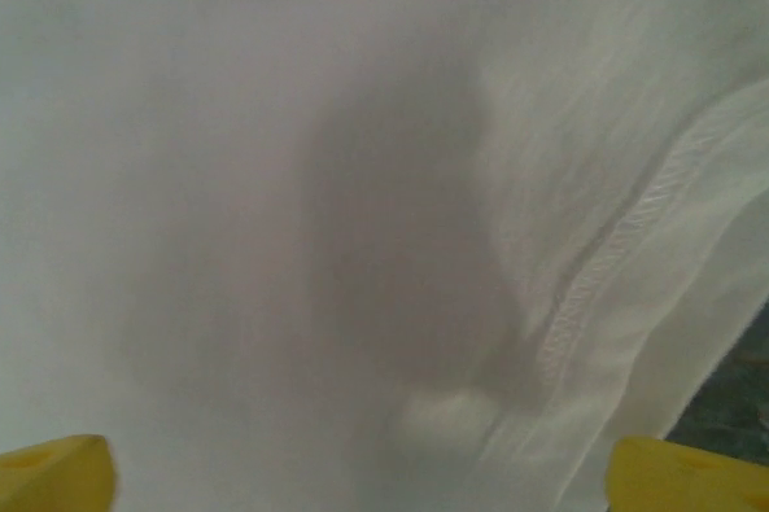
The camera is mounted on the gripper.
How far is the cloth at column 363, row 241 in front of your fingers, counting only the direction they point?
2.6 cm or so.
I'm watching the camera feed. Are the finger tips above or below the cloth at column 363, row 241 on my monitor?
In the picture, the finger tips are below the cloth at column 363, row 241.
